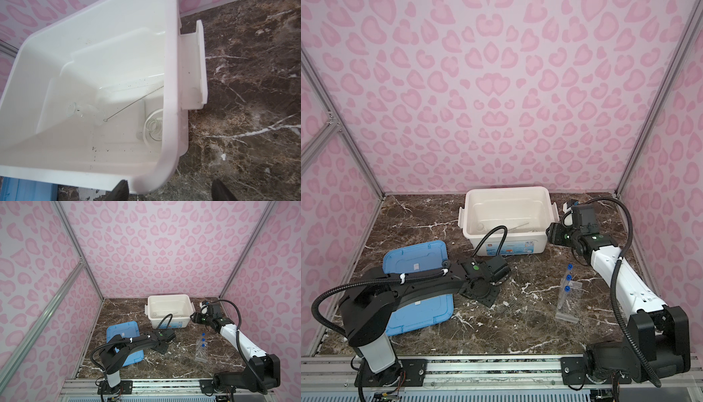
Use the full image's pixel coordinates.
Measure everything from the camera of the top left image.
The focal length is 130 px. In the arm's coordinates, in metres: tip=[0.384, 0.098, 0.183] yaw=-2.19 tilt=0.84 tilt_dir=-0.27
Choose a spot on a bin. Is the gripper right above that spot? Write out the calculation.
Bin: pixel (171, 77)
Spot straight below the gripper: (167, 186)
Gap right in the image: about 0.005 m
Gap up in the image: about 0.083 m
Image right, in the arm's axes = (cos(yaw), sin(yaw)) = (cos(-2.19), sin(-2.19)) = (-0.580, -0.814)
Image up, in the arm's axes = (-sin(yaw), cos(yaw)) = (0.814, -0.580)
Move = gap right * image right + gap up * image up = 0.005 * (-0.580, -0.814) + 0.083 * (0.814, -0.580) = (0.065, -0.052) m
Target = tip + move = (0.384, 0.098) + (0.065, -0.052) = (0.449, 0.046) m
Distance to move = sqrt(0.065^2 + (-0.052)^2) = 0.083 m
Lined up (within 0.02 m)? 0.083 >= 0.02, so no
